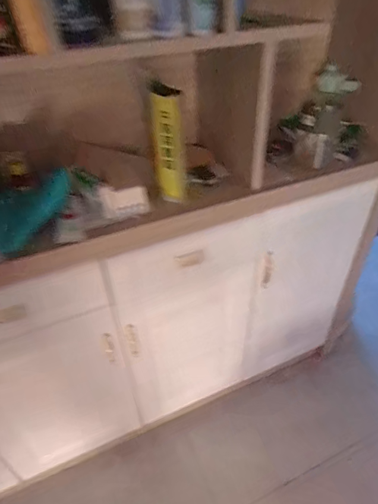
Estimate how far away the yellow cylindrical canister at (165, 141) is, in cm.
73.7
